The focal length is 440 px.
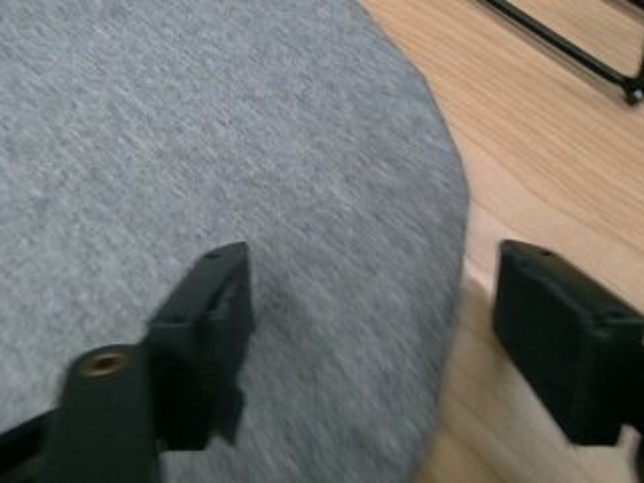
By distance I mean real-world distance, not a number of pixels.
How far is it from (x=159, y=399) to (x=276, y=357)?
32 mm

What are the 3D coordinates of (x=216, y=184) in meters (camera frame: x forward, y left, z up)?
(0.123, 0.029, 0.016)

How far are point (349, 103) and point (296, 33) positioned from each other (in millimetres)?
34

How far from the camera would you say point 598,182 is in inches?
4.63

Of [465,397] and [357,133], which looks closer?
[465,397]

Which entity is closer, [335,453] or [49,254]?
[335,453]

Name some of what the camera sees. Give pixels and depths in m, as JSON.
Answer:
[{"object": "rack", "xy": [634, 93], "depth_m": 0.124}, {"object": "beanie", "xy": [159, 151], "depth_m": 0.128}]

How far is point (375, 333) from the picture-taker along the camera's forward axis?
0.10 meters

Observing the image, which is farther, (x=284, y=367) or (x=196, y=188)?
(x=196, y=188)

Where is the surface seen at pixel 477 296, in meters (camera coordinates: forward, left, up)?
(0.108, -0.039, -0.014)

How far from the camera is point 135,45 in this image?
14.5cm

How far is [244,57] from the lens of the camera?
14.1cm

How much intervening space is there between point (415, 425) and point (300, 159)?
0.08m

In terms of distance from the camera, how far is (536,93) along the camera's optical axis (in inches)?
5.12

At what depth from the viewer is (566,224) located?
0.372 ft

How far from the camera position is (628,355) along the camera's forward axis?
61mm

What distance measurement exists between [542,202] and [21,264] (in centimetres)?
13.9

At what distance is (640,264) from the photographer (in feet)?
0.35
